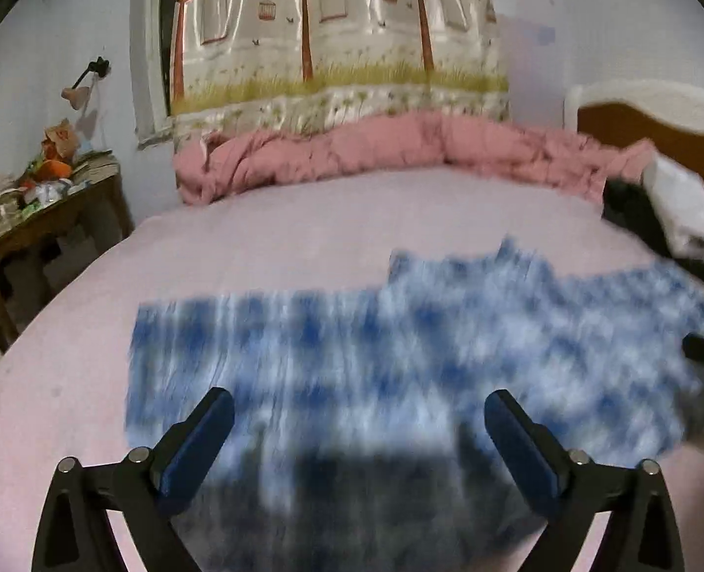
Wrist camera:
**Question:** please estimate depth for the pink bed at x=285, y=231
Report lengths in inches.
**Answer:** 21 in

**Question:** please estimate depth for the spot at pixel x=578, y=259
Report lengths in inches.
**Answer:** 14 in

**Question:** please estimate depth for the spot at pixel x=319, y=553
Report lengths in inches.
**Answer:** 4 in

